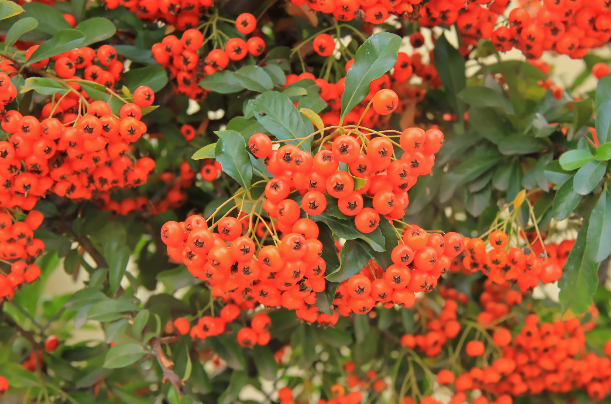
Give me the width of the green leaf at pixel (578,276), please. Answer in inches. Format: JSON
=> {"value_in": 0.4}
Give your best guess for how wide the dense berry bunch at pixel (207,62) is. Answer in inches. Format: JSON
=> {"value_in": 1.3}
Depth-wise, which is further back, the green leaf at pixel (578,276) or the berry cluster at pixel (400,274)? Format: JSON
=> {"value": "green leaf"}
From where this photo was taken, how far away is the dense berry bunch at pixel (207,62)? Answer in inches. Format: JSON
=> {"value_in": 7.6}
